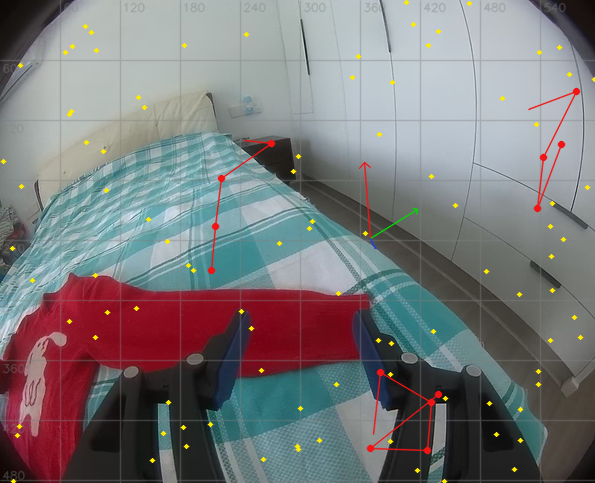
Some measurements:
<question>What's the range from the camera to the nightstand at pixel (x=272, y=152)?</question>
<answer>144.9 centimeters</answer>
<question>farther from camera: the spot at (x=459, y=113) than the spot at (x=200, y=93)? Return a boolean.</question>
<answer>False</answer>
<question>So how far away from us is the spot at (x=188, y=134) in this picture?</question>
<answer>122.2 centimeters</answer>
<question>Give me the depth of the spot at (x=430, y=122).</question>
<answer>65.5 centimeters</answer>
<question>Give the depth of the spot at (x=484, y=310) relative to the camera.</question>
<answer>68.0 centimeters</answer>
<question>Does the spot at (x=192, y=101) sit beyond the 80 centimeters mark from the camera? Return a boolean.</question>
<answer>True</answer>
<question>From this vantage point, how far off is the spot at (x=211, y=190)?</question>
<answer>53.9 centimeters</answer>
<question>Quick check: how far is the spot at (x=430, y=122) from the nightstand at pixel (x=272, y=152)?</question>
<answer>106.9 centimeters</answer>
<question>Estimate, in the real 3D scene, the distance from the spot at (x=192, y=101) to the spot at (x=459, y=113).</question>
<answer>156.3 centimeters</answer>
